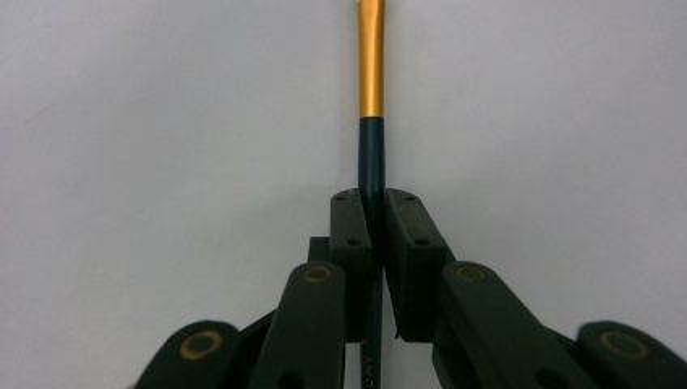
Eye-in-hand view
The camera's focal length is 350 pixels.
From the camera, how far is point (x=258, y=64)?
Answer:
approx. 11.7 centimeters
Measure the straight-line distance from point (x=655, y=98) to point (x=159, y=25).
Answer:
approx. 16.7 centimeters
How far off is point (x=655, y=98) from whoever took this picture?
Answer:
approx. 11.5 centimeters
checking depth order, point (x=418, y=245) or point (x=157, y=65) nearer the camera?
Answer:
point (x=418, y=245)
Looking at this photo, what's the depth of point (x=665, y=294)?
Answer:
approx. 11.5 centimeters
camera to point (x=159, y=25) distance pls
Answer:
approx. 11.8 centimeters
